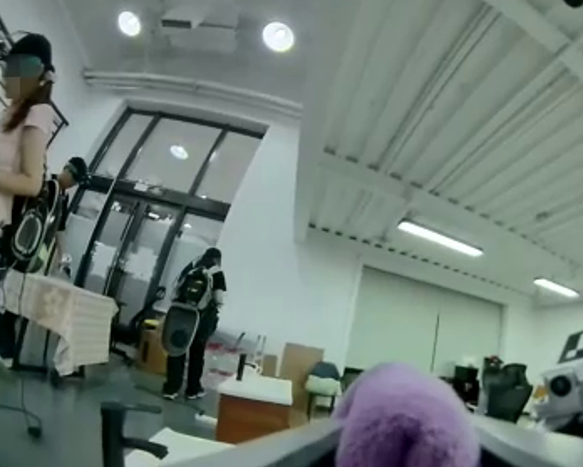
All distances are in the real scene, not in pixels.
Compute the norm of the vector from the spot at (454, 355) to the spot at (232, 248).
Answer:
about 462.4 centimetres
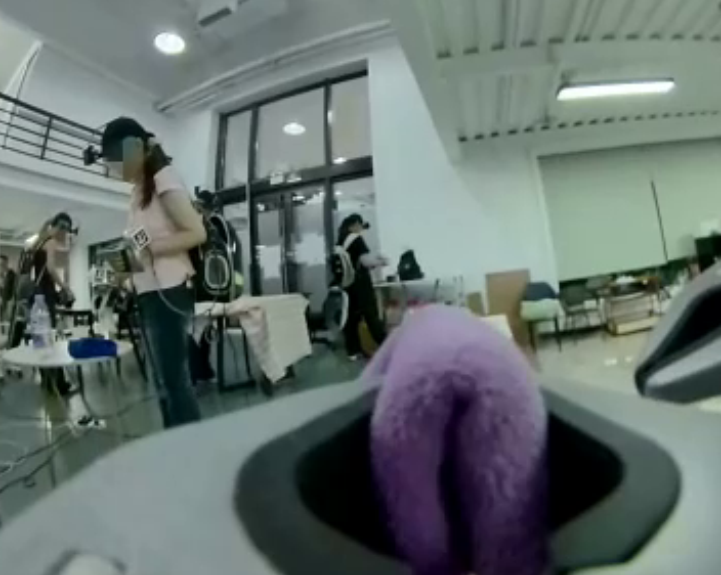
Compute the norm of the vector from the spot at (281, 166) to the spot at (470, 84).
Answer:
about 372.7 centimetres
